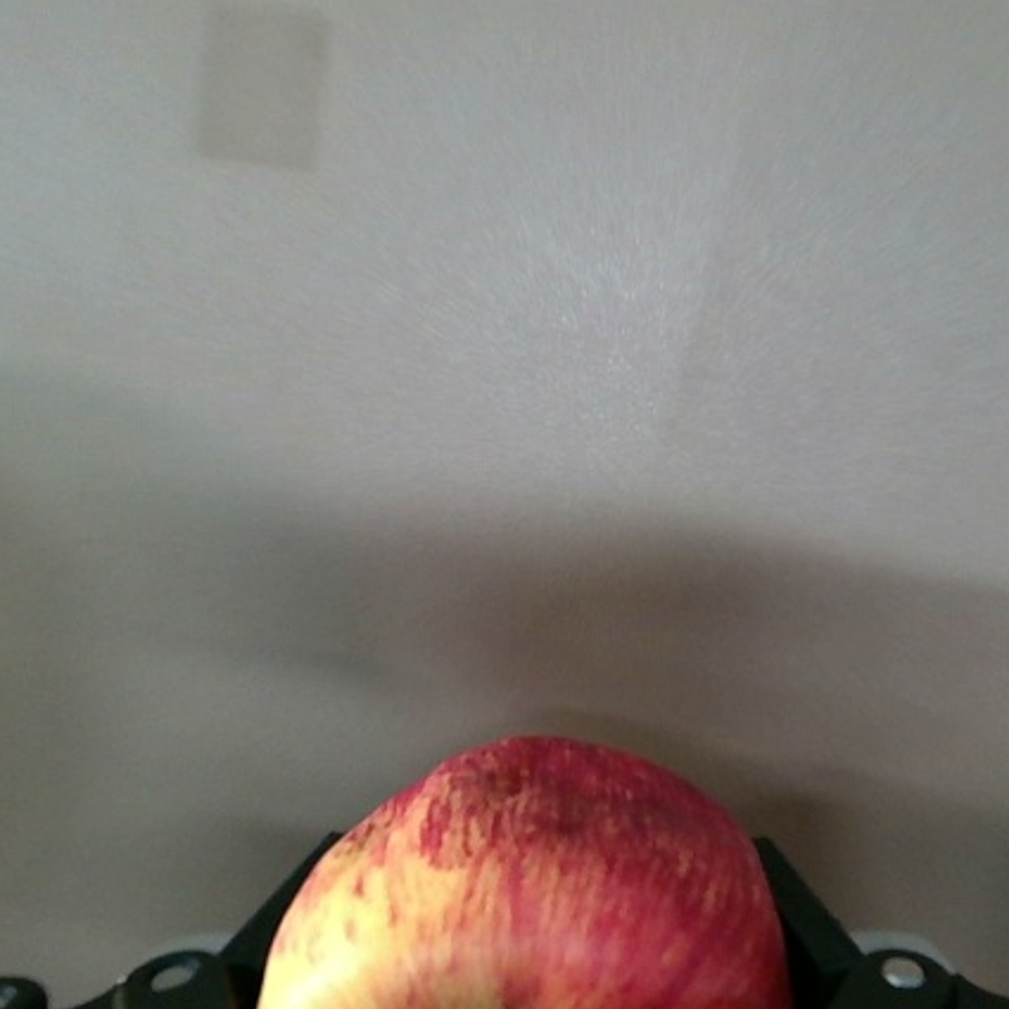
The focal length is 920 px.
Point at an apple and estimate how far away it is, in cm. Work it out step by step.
Location: (549, 912)
Opposite edges: (290, 908), (772, 908)
Size in the image = 772 - 290 = 482 px
Real size ≈ 5.9 cm
Distance from the camera = focal length × real size / size in the image = 920 × 5.9 / 482 = 11.3 cm
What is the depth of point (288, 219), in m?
0.180
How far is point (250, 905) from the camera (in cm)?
19.1
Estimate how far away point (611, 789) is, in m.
0.128
